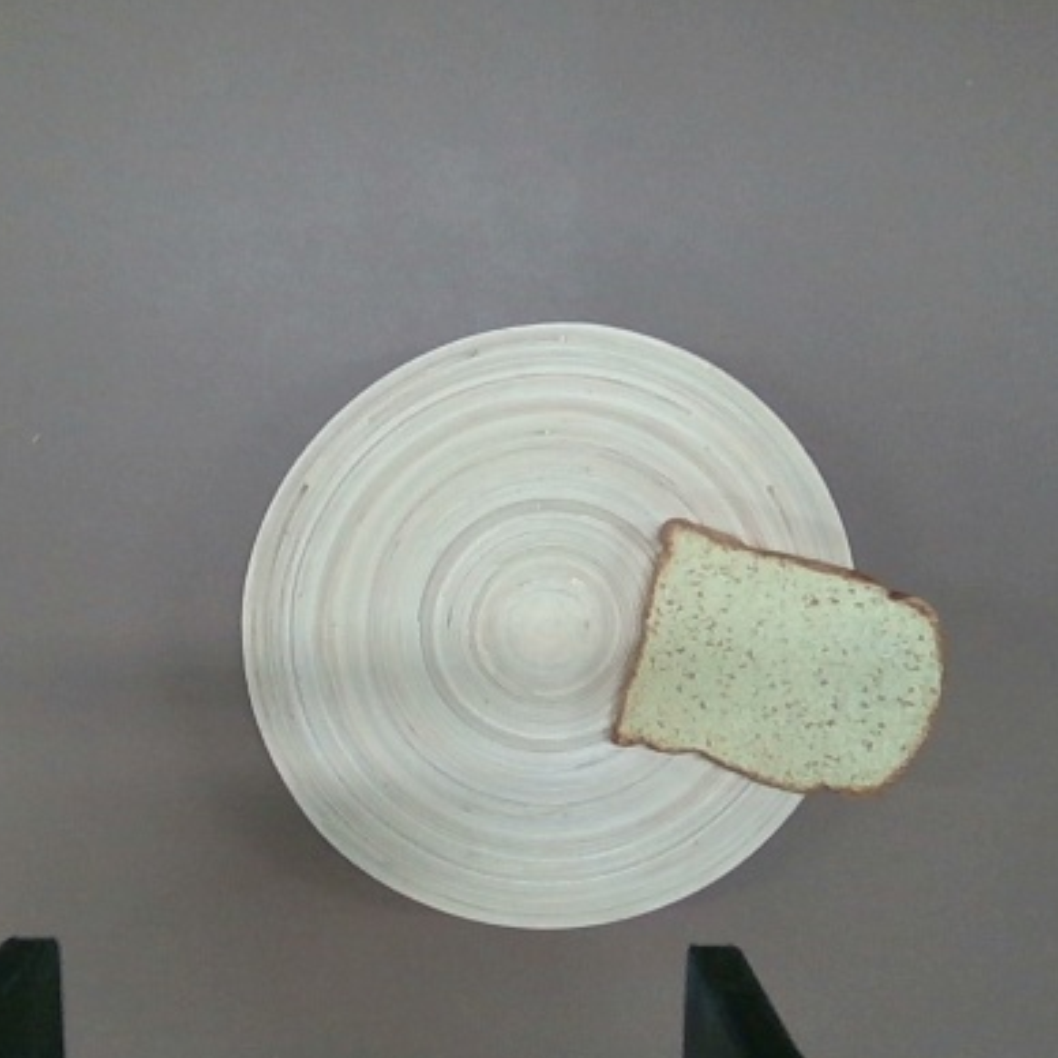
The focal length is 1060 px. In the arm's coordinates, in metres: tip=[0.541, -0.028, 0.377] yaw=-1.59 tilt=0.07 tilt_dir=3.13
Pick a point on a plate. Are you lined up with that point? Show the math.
Plate: pixel (437, 691)
Spot straight below the gripper: (423, 570)
Offset right in the image ≈ 0.005 m
Offset up in the image ≈ -0.063 m
Image right, in the arm's axes = (cos(yaw), sin(yaw)) = (cos(-1.59), sin(-1.59)) = (-0.019, -1.000)
Image up, in the arm's axes = (-sin(yaw), cos(yaw)) = (1.000, -0.019)
Move = offset right × image right + offset up × image up = 0.005 × (-0.019, -1.000) + (-0.063) × (1.000, -0.019) = (-0.063, -0.004) m
New position = tip + move = (0.541, -0.028) + (-0.063, -0.004) = (0.478, -0.032) m
Length of the move = √((-0.063)² + (-0.004)²) = 0.063 m
Lined up (within 0.02 m)? 0.063 ≥ 0.02, so no
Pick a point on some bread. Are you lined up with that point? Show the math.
Bread: pixel (783, 666)
Spot straight below the gripper: (423, 570)
Offset right in the image ≈ 0.172 m
Offset up in the image ≈ -0.045 m
Image right, in the arm's axes = (cos(yaw), sin(yaw)) = (cos(-1.59), sin(-1.59)) = (-0.019, -1.000)
Image up, in the arm's axes = (-sin(yaw), cos(yaw)) = (1.000, -0.019)
Move = offset right × image right + offset up × image up = 0.172 × (-0.019, -1.000) + (-0.045) × (1.000, -0.019) = (-0.048, -0.171) m
New position = tip + move = (0.541, -0.028) + (-0.048, -0.171) = (0.493, -0.199) m
Length of the move = √((-0.048)² + (-0.171)²) = 0.178 m
Lined up (within 0.02 m)? 0.178 ≥ 0.02, so no
